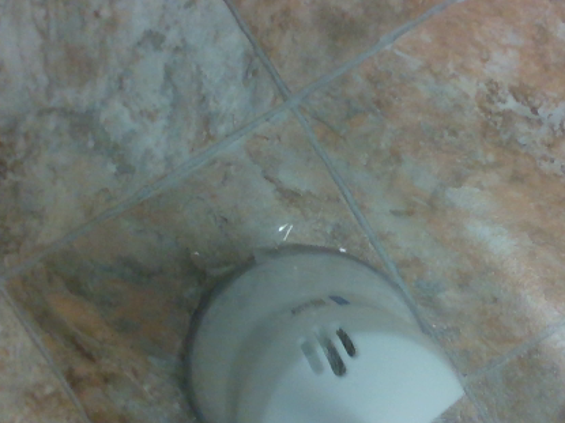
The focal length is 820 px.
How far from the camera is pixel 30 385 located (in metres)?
0.48

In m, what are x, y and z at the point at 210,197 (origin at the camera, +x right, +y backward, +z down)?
(-0.043, -0.486, -0.008)

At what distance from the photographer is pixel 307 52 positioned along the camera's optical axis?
0.49 metres

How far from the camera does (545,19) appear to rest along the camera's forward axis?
19.60 inches

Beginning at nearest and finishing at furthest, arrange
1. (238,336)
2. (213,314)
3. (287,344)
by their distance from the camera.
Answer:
(287,344) → (238,336) → (213,314)

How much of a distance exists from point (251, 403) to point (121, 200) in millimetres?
192

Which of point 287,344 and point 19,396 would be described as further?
point 19,396

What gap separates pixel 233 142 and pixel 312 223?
0.221 ft

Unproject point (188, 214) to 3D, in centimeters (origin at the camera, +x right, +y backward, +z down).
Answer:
(-5.5, -48.5, 0.2)

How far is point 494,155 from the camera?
496 millimetres

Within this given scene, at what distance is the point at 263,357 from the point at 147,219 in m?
0.16

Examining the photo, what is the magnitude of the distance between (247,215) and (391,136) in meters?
0.10

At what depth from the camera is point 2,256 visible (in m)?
0.48

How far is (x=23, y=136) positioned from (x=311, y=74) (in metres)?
0.17

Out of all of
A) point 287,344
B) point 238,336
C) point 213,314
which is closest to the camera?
point 287,344

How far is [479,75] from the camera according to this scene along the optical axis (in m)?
0.49

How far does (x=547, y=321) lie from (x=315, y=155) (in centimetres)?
17.3

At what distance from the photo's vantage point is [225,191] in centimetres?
48.6

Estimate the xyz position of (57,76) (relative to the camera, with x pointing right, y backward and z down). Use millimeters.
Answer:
(-129, -477, -77)

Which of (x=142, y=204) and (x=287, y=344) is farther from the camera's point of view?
(x=142, y=204)

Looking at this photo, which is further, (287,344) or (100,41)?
(100,41)

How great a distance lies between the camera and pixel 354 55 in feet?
1.60

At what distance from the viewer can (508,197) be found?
497 millimetres
